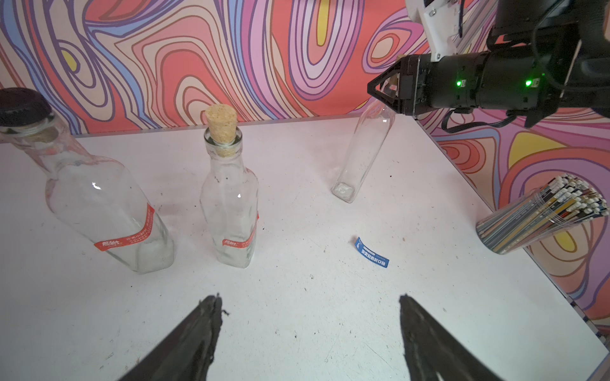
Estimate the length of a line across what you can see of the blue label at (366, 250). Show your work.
Physical size ≈ 7.5 cm
Edge pixels: (355, 242), (387, 266)
Size in the image = √((387 - 355)² + (266 - 242)²) = 40 px
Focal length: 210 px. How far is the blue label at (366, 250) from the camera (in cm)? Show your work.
Depth = focal length · physical size / size in the image = 210 · 7.5 / 40 = 39.4 cm
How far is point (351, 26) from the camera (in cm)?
51.8
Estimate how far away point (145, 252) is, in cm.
28.2
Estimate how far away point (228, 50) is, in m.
0.456
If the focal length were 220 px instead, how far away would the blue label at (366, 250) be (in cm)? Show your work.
Depth = focal length · physical size / size in the image = 220 · 7.5 / 40 = 41.2 cm
